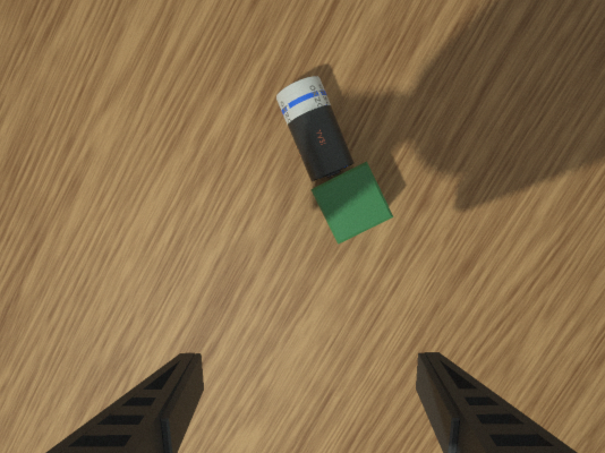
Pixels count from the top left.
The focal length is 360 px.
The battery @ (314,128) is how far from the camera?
about 188 mm

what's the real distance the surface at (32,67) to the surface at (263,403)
about 249 mm

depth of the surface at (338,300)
about 224 mm

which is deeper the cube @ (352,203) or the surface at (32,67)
the surface at (32,67)

